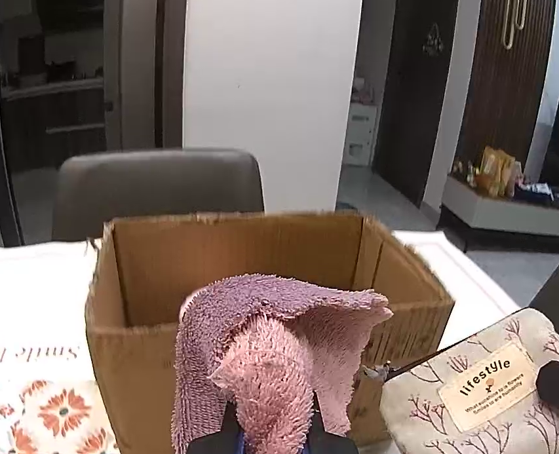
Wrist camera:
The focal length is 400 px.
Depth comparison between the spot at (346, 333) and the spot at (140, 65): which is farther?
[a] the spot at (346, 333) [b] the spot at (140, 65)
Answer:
b
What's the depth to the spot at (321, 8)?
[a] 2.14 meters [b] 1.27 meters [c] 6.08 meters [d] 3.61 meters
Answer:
b
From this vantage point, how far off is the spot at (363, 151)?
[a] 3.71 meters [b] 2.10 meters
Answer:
a
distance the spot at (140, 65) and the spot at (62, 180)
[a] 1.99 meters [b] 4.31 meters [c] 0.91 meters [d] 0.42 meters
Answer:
c
